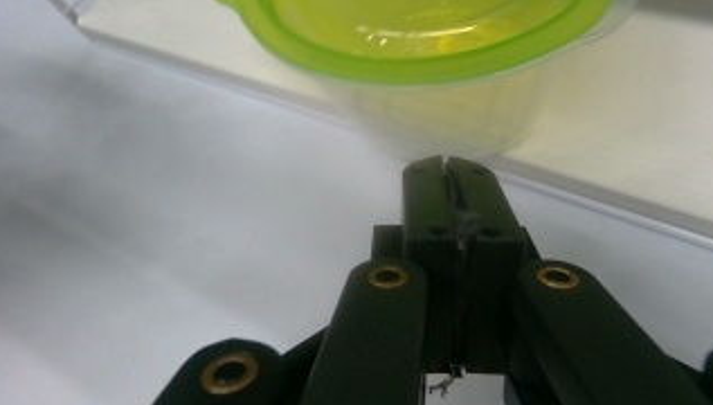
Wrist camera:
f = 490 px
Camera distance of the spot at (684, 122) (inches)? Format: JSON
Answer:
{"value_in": 5.9}
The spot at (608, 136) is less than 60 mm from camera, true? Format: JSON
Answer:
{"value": false}
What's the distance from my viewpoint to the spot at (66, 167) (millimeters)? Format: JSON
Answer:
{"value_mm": 229}
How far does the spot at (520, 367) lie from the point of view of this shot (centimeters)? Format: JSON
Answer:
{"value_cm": 7.3}
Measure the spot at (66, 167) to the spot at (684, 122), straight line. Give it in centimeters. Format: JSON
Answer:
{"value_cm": 25.0}
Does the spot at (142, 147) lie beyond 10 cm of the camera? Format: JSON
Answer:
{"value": true}
